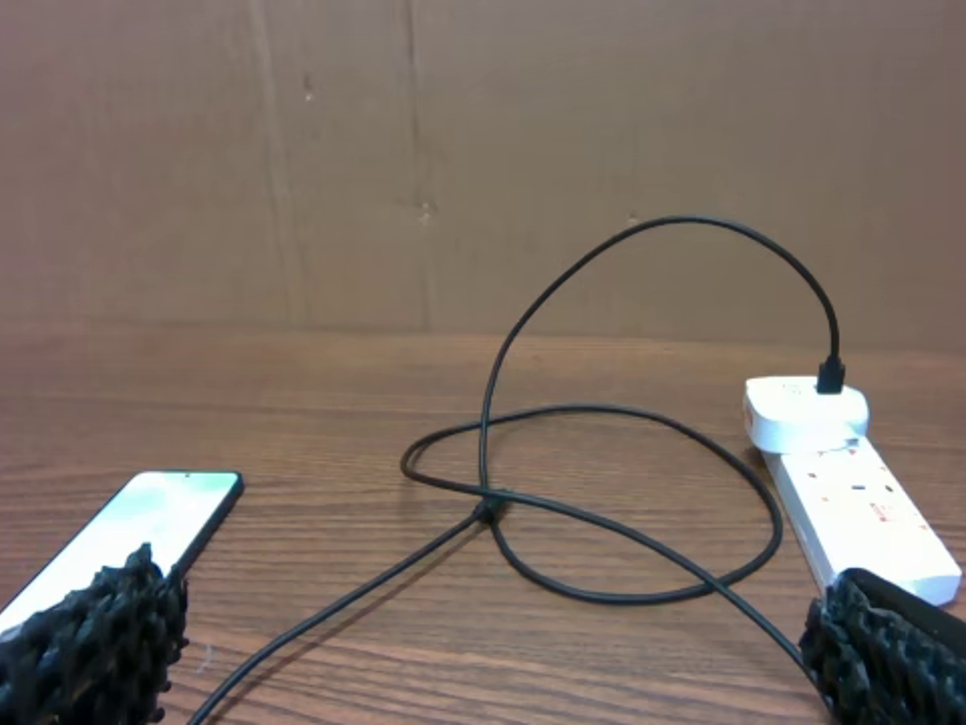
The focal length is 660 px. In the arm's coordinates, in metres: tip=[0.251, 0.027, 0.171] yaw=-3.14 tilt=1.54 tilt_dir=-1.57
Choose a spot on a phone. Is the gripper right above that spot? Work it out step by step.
Phone: at (168, 510)
Going straight down, the gripper lands: below the picture
Error right in the picture: about -0.215 m
Error up in the picture: about 0.241 m
Picture right, in the arm's axes = (cos(yaw), sin(yaw)) = (cos(-3.14), sin(-3.14)) = (-1.000, -0.002)
Picture up, in the arm's axes = (-sin(yaw), cos(yaw)) = (0.002, -1.000)
Move = error right * picture right + error up * picture up = -0.215 * (-1.000, -0.002) + 0.241 * (0.002, -1.000) = (0.215, -0.241) m
Goal = tip + move = (0.251, 0.027) + (0.215, -0.241) = (0.466, -0.214) m
Length of the move = sqrt(0.215^2 + (-0.241)^2) = 0.323 m
Lined up (within 0.02 m)? 0.323 >= 0.02, so no
